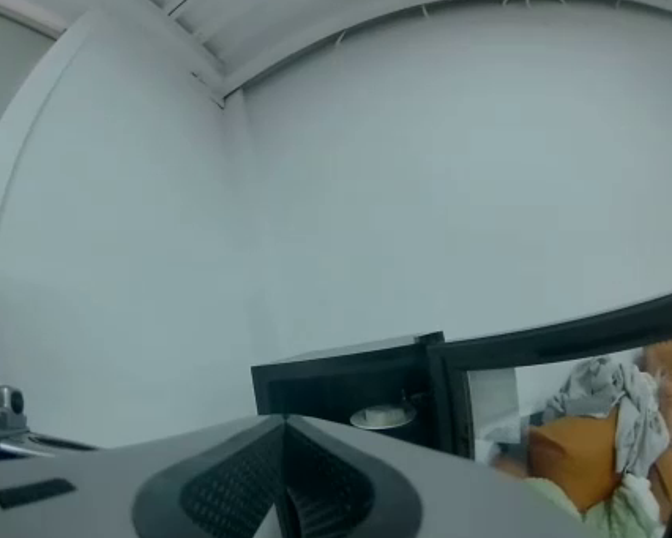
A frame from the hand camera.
Question: Of the spot at (259,212) and the spot at (417,153), which sits deeper in the scene?
Answer: The spot at (259,212).

Question: How far does the camera sit from the spot at (308,362)?
Answer: 42.5 centimetres.

Question: At what distance from the camera does the spot at (339,440) appear?
Answer: 7.6 centimetres.

Question: Compute the depth of the spot at (492,202) in camera coordinates.
Answer: 82.2 centimetres.

Question: Has the spot at (240,311) got more than 200 centimetres of space between it and the camera? True or false?
Answer: False.

Question: In this picture, how far from the camera is the spot at (440,422)?
Answer: 28.5 centimetres.

Question: So how far is the spot at (339,440) from the spot at (240,311)?
Answer: 95.3 centimetres.

